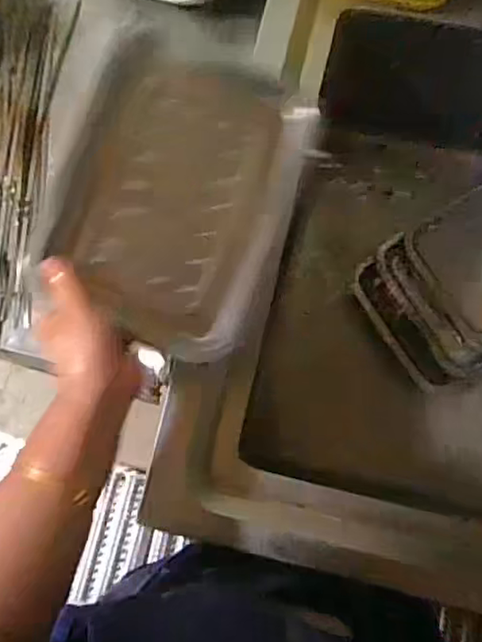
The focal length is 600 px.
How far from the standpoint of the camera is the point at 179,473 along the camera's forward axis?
560mm

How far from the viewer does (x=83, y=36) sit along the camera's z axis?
0.719 meters

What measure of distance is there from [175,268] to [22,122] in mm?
301

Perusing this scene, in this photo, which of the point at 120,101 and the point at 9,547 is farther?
the point at 120,101

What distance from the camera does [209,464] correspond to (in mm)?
568

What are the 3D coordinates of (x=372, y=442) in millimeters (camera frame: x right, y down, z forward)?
(187, 174, 868)

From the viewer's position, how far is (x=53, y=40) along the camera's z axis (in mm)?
713

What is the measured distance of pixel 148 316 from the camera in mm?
531

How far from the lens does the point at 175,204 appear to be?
0.529m

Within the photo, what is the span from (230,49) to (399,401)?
1.678 ft

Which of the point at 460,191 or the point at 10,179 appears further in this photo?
the point at 460,191

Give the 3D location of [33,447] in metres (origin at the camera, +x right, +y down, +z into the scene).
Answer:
(-0.154, 0.094, 0.441)

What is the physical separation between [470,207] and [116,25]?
528mm

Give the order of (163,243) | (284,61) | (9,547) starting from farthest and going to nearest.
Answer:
(284,61) → (163,243) → (9,547)

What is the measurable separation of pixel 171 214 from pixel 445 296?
1.494 ft

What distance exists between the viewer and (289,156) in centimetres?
53.3

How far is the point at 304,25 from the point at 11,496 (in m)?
0.565

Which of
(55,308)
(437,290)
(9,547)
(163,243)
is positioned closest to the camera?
(9,547)

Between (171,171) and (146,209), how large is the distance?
4.0 cm

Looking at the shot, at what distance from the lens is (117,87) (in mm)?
503

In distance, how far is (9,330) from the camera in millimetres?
630

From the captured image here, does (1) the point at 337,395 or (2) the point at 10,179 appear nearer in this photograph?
(2) the point at 10,179

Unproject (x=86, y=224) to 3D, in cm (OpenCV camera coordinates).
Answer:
(-13.3, -8.3, 51.4)
